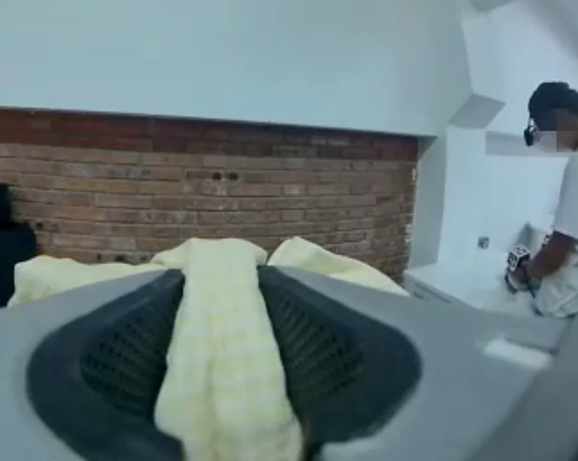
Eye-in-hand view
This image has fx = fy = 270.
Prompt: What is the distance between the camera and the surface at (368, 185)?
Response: 141.5 cm

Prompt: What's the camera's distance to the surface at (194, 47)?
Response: 76.9 cm

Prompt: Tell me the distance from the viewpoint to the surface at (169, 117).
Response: 83.3 cm

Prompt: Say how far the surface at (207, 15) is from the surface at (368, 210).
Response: 120.6 cm

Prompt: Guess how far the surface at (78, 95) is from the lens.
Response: 65.3 cm

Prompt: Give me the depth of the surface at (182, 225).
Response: 107.1 cm

